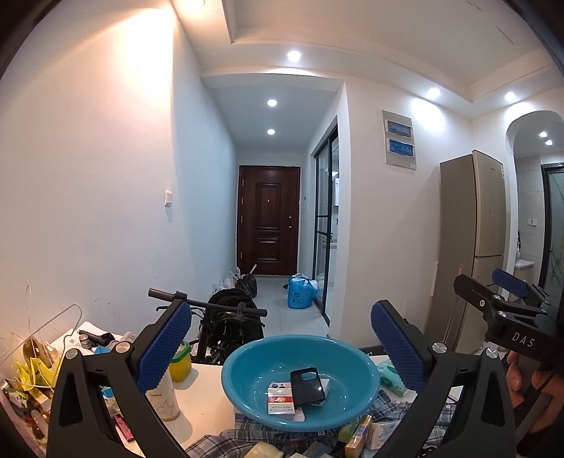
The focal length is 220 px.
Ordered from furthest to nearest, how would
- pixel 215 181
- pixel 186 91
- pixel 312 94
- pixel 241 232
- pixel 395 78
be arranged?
pixel 241 232
pixel 215 181
pixel 312 94
pixel 395 78
pixel 186 91

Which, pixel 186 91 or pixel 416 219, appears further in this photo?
pixel 416 219

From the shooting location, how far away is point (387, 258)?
1578 millimetres

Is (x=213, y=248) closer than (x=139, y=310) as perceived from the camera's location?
No

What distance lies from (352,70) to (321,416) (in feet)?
7.009

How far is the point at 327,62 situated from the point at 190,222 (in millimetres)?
1744

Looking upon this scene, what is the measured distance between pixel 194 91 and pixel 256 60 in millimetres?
562

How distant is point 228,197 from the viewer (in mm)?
3161

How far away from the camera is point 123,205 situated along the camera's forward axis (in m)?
0.769

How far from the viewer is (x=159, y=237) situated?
3.727ft

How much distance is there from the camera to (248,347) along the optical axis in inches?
19.57

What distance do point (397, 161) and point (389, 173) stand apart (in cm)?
14.6

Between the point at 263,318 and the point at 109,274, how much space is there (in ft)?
6.412

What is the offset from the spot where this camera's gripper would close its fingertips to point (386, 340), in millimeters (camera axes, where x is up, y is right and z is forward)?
(-16, 52, -41)

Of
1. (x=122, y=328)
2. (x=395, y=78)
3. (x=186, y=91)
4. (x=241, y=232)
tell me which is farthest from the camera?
(x=241, y=232)

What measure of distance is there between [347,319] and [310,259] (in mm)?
1790

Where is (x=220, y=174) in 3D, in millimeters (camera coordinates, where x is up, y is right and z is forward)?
(804, -773, 2605)

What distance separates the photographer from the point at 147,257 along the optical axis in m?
1.002

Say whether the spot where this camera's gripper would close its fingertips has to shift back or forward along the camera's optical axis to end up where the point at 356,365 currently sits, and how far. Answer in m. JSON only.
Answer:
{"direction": "forward", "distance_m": 0.313}

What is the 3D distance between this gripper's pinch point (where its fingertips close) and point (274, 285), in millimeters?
3579

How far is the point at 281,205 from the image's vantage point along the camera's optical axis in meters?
4.116

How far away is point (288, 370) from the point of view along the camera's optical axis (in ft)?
1.680

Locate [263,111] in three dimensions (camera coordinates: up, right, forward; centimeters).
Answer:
(151.3, -21.3, 227.1)

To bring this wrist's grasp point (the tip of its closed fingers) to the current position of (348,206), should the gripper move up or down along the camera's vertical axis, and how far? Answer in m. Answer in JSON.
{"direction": "up", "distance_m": 0.272}

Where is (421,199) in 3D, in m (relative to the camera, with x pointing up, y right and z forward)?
(0.331, 1.186, 1.546)

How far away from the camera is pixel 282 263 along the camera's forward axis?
4.205 m

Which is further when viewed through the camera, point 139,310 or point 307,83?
point 307,83
